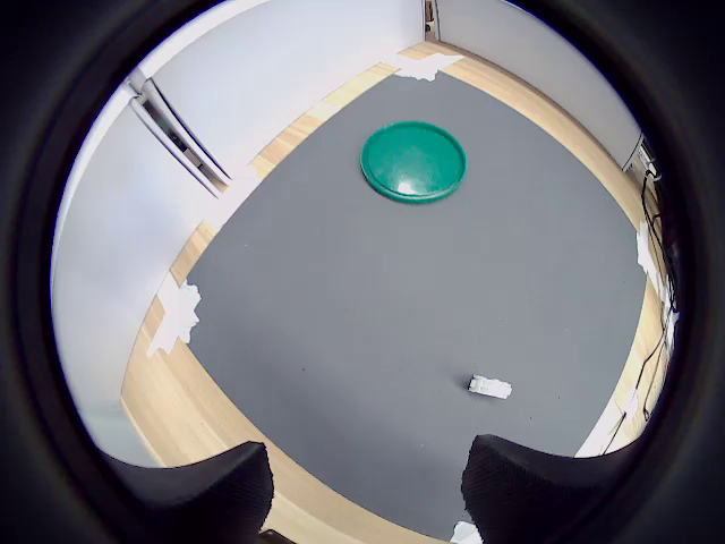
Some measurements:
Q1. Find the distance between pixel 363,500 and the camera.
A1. 7.2 inches

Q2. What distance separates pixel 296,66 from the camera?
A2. 8.3 inches

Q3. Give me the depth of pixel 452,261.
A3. 8.7 inches

